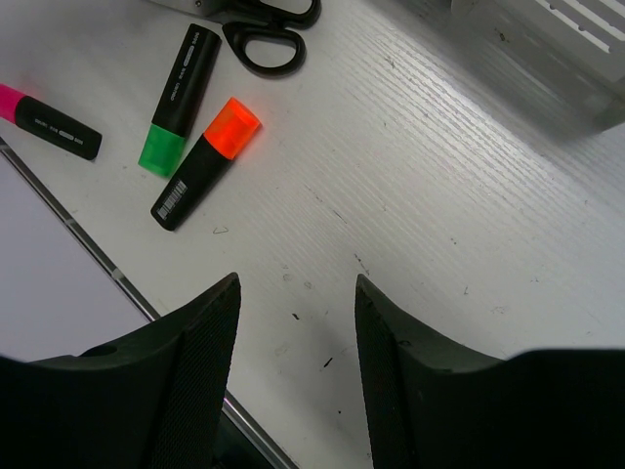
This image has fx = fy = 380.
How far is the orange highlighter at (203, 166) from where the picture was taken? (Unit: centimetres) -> Depth: 26.1 centimetres.
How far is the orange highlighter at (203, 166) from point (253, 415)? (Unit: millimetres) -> Roughly 186 millimetres.
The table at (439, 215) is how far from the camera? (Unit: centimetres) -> Around 23.2 centimetres.
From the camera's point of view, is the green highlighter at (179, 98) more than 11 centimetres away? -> Yes.
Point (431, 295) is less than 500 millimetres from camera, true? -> Yes.
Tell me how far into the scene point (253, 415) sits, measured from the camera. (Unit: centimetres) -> It's 28.6 centimetres away.
